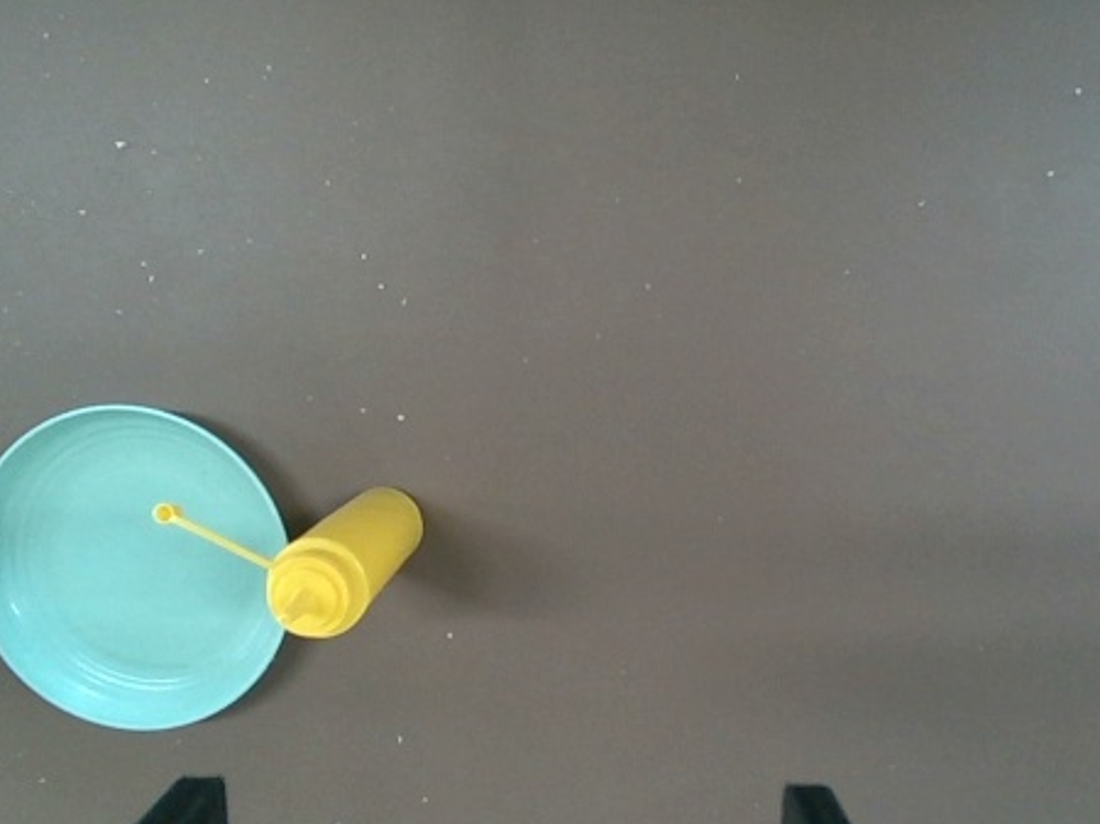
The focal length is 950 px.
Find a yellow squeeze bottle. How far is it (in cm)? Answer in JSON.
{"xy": [328, 573], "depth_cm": 42.5}
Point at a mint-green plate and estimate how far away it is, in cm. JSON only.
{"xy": [138, 627], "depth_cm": 58.2}
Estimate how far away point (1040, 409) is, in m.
0.545
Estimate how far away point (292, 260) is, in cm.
55.3
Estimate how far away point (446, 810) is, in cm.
59.8
